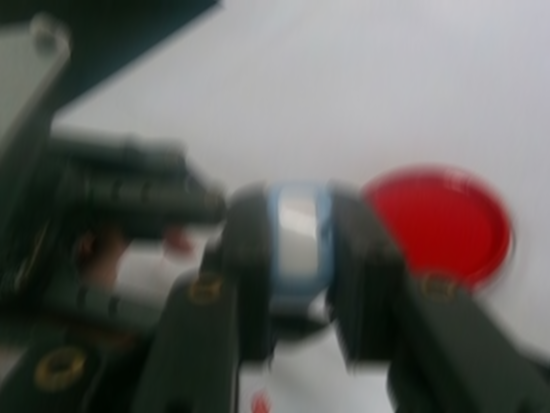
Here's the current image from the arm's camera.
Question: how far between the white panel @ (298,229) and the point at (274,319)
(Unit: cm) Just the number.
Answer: 5.0

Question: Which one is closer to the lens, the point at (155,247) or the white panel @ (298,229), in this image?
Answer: white panel @ (298,229)

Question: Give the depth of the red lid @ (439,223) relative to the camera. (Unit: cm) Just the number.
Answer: 20.1

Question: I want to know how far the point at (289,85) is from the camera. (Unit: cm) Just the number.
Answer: 34.4

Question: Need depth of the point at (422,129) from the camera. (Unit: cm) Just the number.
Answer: 26.4

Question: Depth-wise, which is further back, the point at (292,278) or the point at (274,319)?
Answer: point at (274,319)

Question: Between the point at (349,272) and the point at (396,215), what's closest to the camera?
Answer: point at (349,272)

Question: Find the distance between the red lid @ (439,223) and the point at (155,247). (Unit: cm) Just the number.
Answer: 17.1

